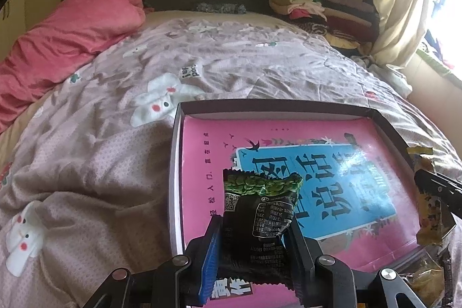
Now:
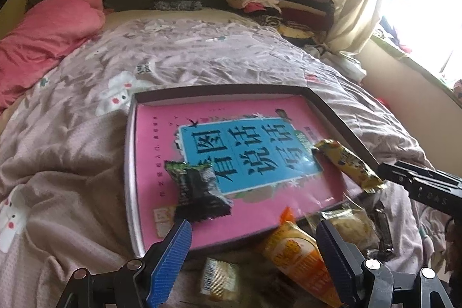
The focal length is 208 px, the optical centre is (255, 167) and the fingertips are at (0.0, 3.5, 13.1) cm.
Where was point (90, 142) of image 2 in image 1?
[122, 162]
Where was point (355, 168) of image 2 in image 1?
[428, 209]
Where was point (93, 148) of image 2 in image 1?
[125, 171]
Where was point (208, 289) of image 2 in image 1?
out of view
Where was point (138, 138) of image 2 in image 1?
[185, 159]
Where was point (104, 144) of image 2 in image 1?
[140, 165]
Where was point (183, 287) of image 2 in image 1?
out of view
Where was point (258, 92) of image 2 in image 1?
[324, 112]
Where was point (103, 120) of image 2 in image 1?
[141, 133]
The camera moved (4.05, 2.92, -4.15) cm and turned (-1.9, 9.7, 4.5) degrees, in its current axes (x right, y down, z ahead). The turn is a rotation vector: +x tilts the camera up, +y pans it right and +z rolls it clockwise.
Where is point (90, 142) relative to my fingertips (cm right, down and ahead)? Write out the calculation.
Same point in image 1: (122, 162)
Lens distortion: too large to triangulate
Estimated depth: about 17.8 cm
Right of the camera: about -18.6 cm
Down from the camera: about -2.8 cm
From the fingertips = (right, down, depth) - fingertips = (-18.6, -2.8, 17.8) - (0.0, 3.5, 13.1) = (-18.6, -6.3, 4.7) cm
Between the fingers? no
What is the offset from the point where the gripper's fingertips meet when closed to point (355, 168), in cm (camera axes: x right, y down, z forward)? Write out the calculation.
Same point in image 1: (428, 209)
Lens distortion: too large to triangulate
Estimated depth: about 23.3 cm
Right of the camera: about 12.2 cm
Down from the camera: about 0.1 cm
From the fingertips = (right, down, depth) - fingertips = (12.2, 0.1, 23.3) - (0.0, 3.5, 13.1) = (12.2, -3.4, 10.2) cm
Between the fingers? no
